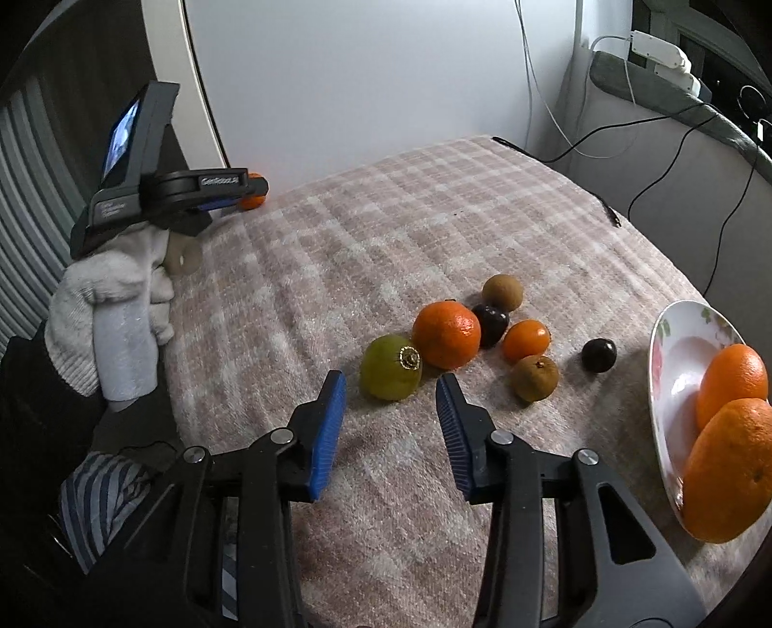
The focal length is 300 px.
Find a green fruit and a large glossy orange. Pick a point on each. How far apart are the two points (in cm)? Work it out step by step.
Green fruit: at (390, 371), depth ≈ 14.1 cm
Large glossy orange: at (446, 330), depth ≈ 14.5 cm
Difference across the image ≈ 3.4 cm
Depth difference = 14.5 - 14.1 = 0.4 cm
Straight-line distance = √(difference across the image² + depth difference²) = √(3.4² + 0.4²) = 3.4 cm
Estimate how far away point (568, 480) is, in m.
0.060
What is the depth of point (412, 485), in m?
0.124
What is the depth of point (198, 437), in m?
0.140
